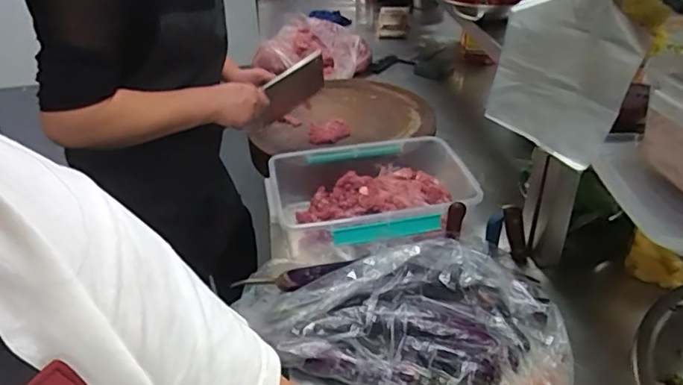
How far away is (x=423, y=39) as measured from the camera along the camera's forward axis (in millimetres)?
2178

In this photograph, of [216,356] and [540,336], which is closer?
[216,356]

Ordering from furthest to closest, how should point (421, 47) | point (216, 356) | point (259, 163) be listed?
point (421, 47)
point (259, 163)
point (216, 356)

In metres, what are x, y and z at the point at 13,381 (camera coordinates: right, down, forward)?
(-0.119, 0.068, 0.198)

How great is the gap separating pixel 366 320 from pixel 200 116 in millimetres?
502

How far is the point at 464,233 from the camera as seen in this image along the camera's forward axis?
1.01 meters

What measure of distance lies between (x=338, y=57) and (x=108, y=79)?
0.98 m

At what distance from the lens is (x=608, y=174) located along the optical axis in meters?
0.69

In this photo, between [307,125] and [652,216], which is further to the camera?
[307,125]

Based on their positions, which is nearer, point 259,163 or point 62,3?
point 62,3

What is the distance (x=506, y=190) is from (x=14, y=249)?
1148mm

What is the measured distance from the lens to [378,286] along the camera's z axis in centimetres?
84.8

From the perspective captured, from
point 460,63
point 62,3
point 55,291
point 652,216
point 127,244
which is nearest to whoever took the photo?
point 55,291

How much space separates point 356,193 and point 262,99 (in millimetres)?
267

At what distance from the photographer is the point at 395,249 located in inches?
34.96

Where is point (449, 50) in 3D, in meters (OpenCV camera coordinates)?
(0.400, -0.524, 2.017)

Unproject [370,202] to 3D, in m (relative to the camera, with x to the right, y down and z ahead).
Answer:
(0.053, 0.019, 1.013)

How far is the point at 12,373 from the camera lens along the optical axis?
0.20 metres

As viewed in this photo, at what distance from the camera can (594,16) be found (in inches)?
29.24

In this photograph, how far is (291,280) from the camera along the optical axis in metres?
0.91

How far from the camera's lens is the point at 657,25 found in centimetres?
78.4

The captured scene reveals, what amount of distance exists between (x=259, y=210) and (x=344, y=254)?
2.582 ft
